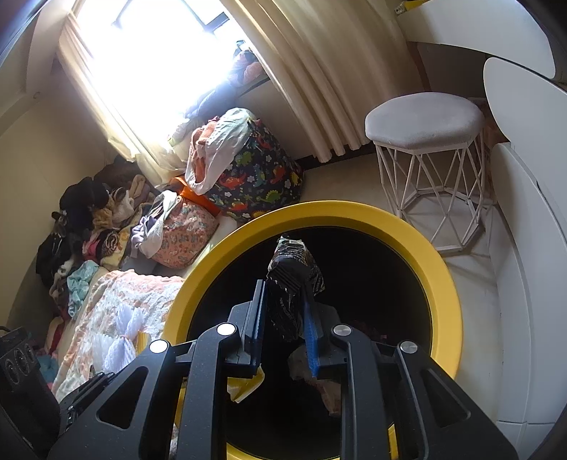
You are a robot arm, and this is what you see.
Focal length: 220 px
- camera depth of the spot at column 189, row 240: 138.9 cm
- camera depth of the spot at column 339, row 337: 7.2 cm
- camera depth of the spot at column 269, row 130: 120.4 cm
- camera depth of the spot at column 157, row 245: 124.5 cm
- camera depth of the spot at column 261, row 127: 107.8 cm
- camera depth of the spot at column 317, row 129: 102.3 cm
